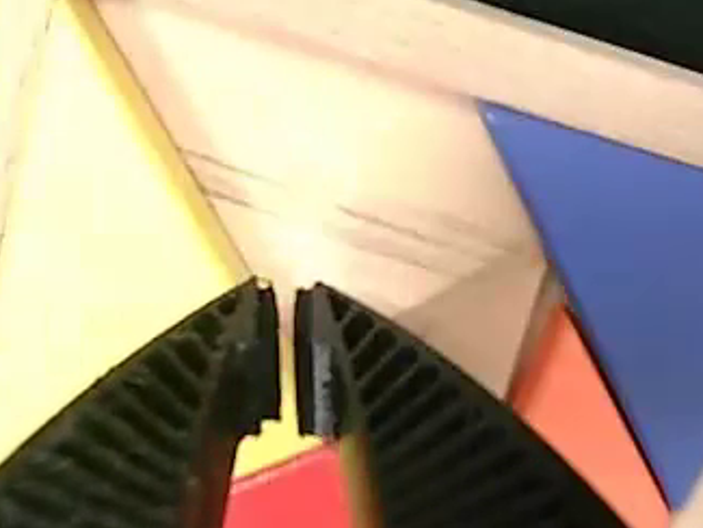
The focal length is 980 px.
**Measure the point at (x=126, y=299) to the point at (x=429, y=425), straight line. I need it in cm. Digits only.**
5.4

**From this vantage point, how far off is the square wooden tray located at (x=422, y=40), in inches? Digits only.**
4.7

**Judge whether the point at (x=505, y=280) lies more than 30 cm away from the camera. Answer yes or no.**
No

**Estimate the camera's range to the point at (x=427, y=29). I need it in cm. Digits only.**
11.9

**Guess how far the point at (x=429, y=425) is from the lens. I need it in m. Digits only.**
0.104

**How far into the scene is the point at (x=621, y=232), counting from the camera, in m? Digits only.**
0.130

